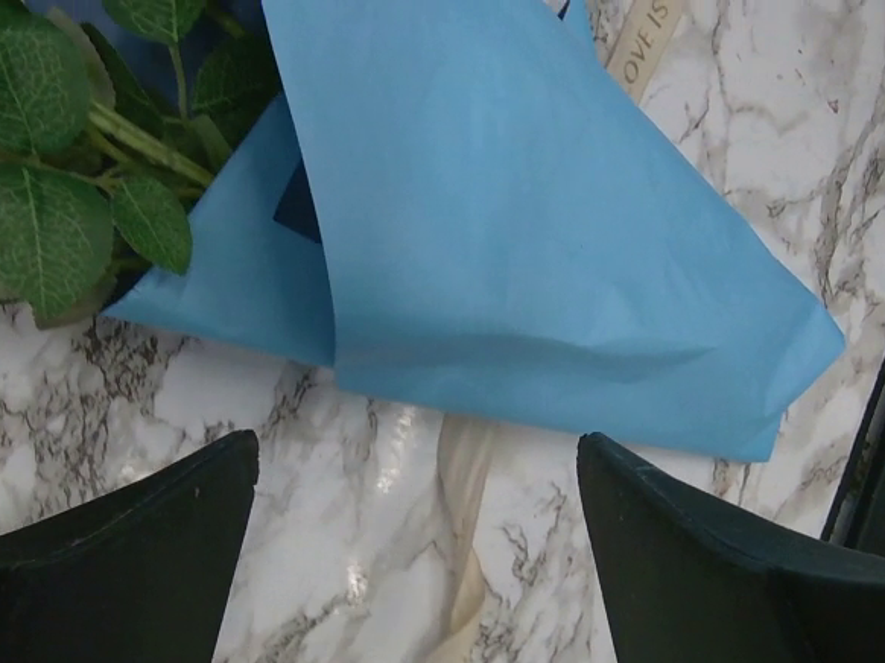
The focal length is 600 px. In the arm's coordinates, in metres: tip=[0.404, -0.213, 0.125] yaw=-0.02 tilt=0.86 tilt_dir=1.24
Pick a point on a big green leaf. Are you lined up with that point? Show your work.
Big green leaf: at (19, 72)
Spot straight below the gripper: (342, 403)
Gap right in the picture ≈ -0.091 m
Gap up in the picture ≈ 0.095 m
Picture right, in the arm's axes = (cos(yaw), sin(yaw)) = (cos(-0.02), sin(-0.02)) = (1.000, -0.020)
Picture up, in the arm's axes = (-sin(yaw), cos(yaw)) = (0.020, 1.000)
Move = gap right * picture right + gap up * picture up = -0.091 * (1.000, -0.020) + 0.095 * (0.020, 1.000) = (-0.089, 0.097) m
Goal = tip + move = (0.404, -0.213) + (-0.089, 0.097) = (0.315, -0.116) m
Distance to move = sqrt((-0.089)^2 + 0.097^2) = 0.132 m
Lined up (within 0.02 m)? 0.132 >= 0.02, so no
